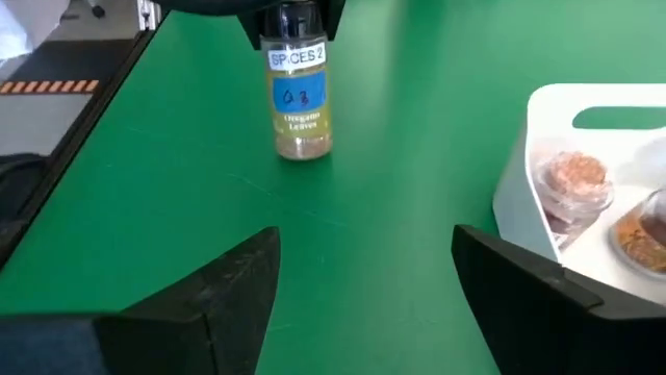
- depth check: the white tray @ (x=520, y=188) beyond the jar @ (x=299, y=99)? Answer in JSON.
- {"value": false}
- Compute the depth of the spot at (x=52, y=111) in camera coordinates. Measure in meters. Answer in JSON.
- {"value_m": 0.321}
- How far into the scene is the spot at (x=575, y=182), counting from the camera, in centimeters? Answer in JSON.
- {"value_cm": 17.3}
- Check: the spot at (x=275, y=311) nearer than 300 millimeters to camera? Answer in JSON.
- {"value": true}
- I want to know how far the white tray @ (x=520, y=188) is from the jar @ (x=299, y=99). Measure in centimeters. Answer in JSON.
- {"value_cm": 14.2}
